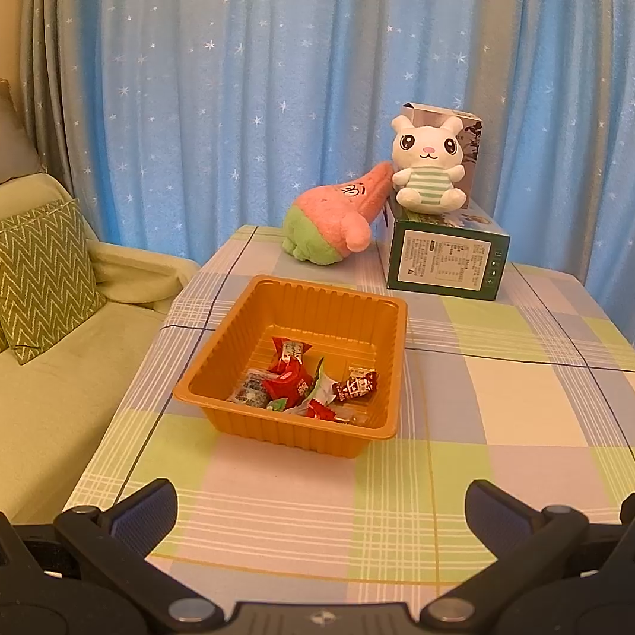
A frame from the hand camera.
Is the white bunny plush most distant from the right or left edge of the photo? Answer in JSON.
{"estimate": "left"}

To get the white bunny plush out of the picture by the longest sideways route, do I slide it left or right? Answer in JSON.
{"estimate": "left"}

